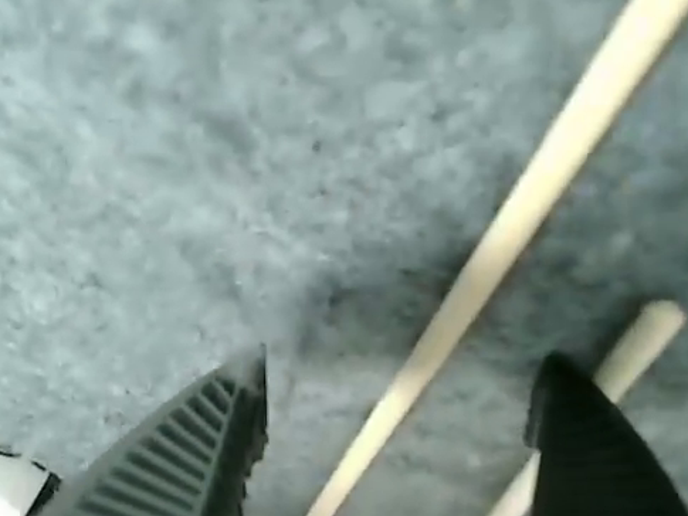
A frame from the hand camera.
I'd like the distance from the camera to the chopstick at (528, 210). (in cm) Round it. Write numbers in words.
Nine centimetres.

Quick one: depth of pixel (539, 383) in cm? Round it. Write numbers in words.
Eleven centimetres.

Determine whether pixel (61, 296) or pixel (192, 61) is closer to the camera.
Pixel (192, 61).

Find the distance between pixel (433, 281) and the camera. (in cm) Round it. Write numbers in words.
Eleven centimetres.

